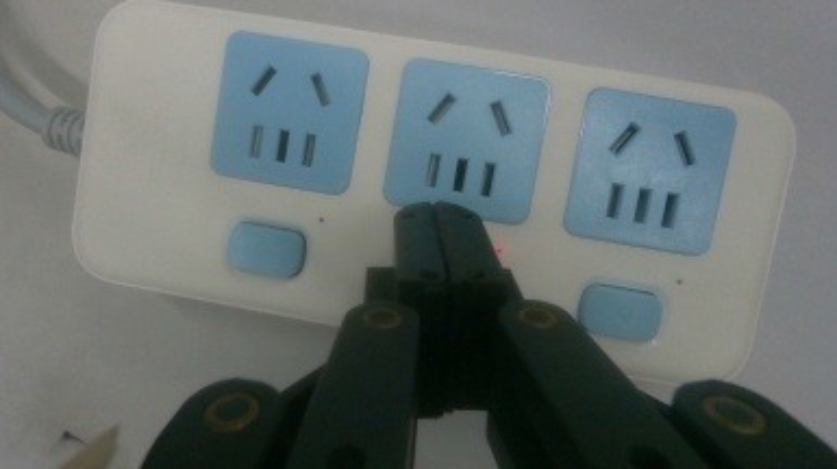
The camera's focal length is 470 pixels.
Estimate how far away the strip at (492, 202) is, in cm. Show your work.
Real span ≈ 16.3 cm
Edges: (84, 135), (772, 249)
Span in pixels = √((772 − 84)² + (249 − 135)²) = 697 px
Distance from the camera = focal length × real span ÷ span in pixels = 470 × 16.3 ÷ 697 = 11.0 cm
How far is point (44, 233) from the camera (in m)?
0.145
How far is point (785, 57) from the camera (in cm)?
13.3
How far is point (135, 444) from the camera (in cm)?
14.8
